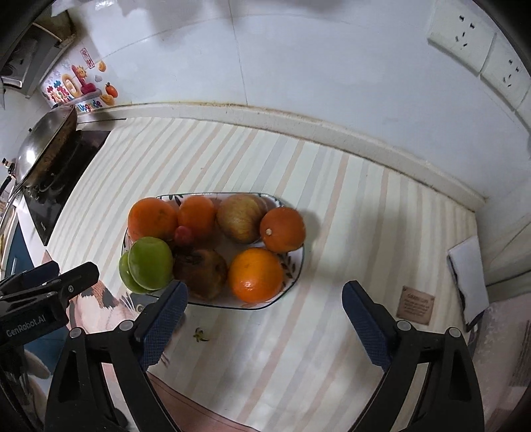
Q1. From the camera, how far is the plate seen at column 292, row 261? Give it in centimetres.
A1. I'd say 25.5 centimetres.

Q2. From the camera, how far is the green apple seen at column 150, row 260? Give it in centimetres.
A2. I'd say 19.1 centimetres.

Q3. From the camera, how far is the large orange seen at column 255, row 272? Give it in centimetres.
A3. I'd say 21.4 centimetres.

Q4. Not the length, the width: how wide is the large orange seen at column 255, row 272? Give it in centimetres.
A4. Best guess: 6.1 centimetres.

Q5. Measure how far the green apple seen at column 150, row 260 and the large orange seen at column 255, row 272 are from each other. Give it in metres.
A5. About 0.114 metres apart.

